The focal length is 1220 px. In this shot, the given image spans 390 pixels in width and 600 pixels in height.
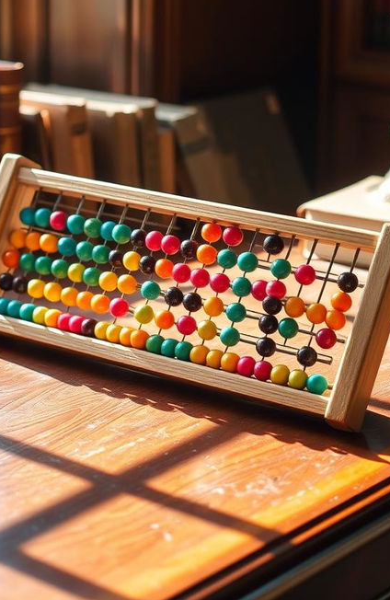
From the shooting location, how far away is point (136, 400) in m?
1.30

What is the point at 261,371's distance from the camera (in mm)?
1261

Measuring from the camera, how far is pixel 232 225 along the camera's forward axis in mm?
1296

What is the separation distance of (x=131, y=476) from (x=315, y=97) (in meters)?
1.83

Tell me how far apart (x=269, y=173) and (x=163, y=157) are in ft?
1.26

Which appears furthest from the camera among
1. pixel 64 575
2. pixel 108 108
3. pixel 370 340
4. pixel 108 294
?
pixel 108 108

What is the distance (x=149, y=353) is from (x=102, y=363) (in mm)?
103

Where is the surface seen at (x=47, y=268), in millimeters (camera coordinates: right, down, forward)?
(-169, -36, 1404)

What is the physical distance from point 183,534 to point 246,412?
0.28 meters

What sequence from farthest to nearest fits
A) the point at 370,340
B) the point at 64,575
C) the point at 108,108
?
1. the point at 108,108
2. the point at 370,340
3. the point at 64,575

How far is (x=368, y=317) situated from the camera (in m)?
1.20

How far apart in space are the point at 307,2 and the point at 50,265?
1515 millimetres

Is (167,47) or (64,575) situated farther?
(167,47)

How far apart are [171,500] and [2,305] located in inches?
16.9

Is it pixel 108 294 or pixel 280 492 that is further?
pixel 108 294

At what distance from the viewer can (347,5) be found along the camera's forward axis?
8.40 ft

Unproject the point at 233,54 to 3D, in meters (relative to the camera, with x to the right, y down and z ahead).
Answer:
(0.08, -0.51, 2.54)

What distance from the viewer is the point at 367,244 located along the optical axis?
1213mm

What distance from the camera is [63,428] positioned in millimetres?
1217

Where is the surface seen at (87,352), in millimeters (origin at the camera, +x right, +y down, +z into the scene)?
(-118, 58, 1353)

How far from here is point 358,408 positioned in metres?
1.21

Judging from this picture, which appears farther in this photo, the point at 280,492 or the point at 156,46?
the point at 156,46

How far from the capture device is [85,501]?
1.07m
